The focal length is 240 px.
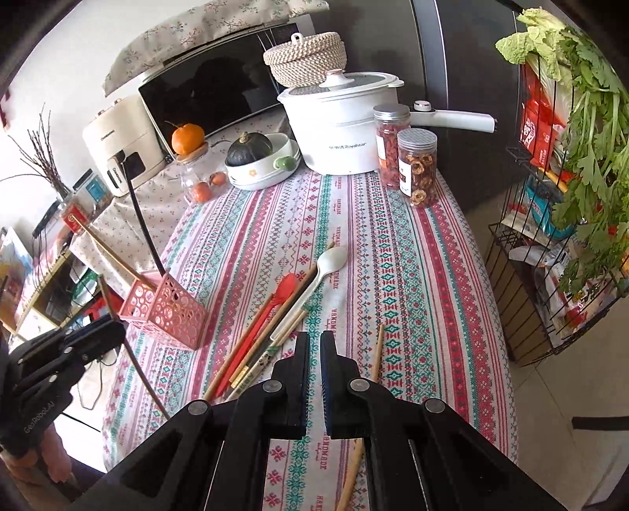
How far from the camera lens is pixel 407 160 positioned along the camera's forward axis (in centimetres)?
29.3

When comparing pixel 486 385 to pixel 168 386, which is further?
pixel 168 386

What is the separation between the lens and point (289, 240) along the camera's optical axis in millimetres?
374

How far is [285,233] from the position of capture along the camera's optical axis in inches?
15.27

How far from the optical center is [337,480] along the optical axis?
16.6cm

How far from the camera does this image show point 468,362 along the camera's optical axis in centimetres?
20.0

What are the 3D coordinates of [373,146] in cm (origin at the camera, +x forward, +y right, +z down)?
(36.9, 10.0, -22.5)

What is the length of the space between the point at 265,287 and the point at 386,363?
0.190m

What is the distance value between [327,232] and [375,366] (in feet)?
0.701

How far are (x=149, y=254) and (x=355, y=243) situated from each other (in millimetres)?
713

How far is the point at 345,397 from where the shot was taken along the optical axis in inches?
3.02

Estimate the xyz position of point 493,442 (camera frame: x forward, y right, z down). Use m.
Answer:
(0.142, 0.169, 0.158)

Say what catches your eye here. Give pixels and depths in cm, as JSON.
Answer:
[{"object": "single wooden chopstick", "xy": [377, 353], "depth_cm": 23.8}, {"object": "red spoon", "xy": [271, 302], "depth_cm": 30.6}, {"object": "white spoon", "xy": [314, 279], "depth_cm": 32.0}]

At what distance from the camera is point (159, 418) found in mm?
239

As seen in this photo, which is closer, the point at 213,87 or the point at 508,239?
the point at 508,239

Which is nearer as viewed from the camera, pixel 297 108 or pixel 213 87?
pixel 297 108

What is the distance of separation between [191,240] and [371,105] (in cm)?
41.7

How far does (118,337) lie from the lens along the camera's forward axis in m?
0.121
